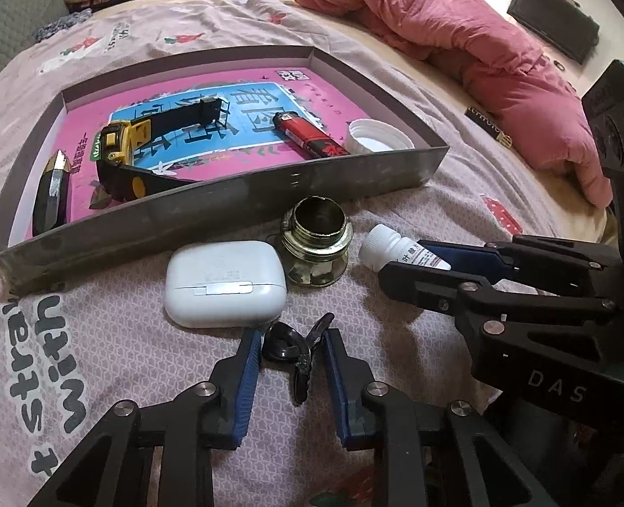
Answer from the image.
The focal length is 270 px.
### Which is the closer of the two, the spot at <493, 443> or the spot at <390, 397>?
spot at <493, 443>

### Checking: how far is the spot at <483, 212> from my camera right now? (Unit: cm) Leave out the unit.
18.9

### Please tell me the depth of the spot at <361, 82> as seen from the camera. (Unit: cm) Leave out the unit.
23.5

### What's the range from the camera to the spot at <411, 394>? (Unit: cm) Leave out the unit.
12.0

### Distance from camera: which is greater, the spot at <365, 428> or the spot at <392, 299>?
spot at <392, 299>

